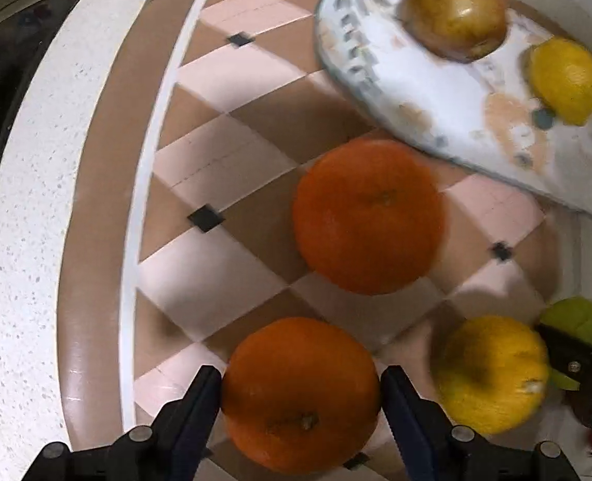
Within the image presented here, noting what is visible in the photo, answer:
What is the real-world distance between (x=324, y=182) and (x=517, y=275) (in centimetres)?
13.9

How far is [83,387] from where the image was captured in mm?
133

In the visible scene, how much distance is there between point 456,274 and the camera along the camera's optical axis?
0.516 ft

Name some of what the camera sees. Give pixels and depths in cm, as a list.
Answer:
- speckled counter (32, 194): 15.1 cm
- orange (299, 393): 9.2 cm
- yellow fruit (490, 374): 9.7 cm

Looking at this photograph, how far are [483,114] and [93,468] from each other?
10.03 inches

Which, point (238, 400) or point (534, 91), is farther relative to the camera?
point (534, 91)

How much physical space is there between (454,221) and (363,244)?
3.34 inches

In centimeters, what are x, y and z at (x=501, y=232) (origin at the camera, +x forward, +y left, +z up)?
(16.4, -12.4, 0.9)

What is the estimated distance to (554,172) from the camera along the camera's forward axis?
0.546 feet

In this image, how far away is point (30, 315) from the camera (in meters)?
0.138

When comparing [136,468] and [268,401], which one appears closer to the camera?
[136,468]

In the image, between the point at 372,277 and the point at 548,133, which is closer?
the point at 372,277

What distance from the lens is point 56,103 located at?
163 mm

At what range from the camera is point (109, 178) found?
15.5 cm

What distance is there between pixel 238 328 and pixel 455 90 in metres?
0.194

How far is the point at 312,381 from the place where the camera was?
0.309 feet

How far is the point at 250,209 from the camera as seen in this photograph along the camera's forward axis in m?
0.156

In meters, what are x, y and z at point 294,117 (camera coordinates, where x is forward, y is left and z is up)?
(0.167, 0.001, 0.068)
